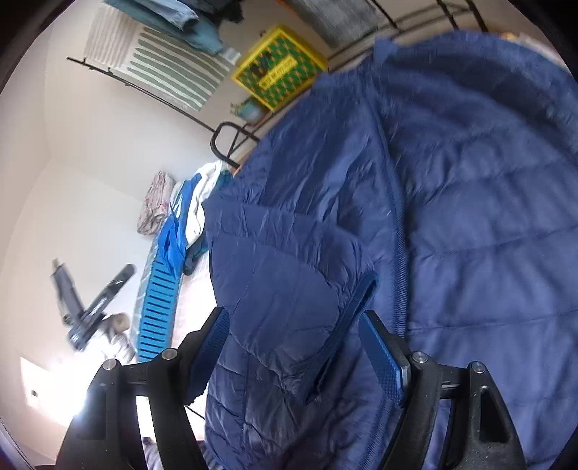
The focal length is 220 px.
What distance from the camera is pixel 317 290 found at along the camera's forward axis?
181 millimetres

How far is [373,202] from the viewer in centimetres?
17.5

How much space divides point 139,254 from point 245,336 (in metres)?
2.945

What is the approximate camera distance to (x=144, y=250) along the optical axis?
2.498 metres

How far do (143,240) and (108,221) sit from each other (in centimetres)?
58.5

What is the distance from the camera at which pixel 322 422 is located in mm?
117

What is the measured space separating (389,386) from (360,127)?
0.828 feet

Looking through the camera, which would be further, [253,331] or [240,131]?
[240,131]

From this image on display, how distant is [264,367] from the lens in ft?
0.598

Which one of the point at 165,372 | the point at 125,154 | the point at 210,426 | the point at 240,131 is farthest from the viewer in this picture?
the point at 125,154

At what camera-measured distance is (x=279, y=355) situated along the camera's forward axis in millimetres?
173

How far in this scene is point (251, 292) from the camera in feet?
0.784

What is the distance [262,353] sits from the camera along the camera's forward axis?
186mm

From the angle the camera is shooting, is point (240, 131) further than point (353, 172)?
Yes

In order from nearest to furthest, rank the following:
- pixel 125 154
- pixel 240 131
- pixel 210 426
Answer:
pixel 210 426
pixel 240 131
pixel 125 154

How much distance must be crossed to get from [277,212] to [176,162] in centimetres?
213.0

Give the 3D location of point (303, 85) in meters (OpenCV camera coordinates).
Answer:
(0.059, -0.640, 0.795)

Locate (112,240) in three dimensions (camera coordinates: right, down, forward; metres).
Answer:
(-2.262, 0.025, 2.208)

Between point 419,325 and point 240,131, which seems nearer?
point 419,325

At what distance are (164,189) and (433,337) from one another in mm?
2419

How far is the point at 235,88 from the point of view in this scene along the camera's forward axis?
1170 millimetres

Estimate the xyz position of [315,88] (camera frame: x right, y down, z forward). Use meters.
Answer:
(0.053, -0.306, 0.391)

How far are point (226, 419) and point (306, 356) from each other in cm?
14.2
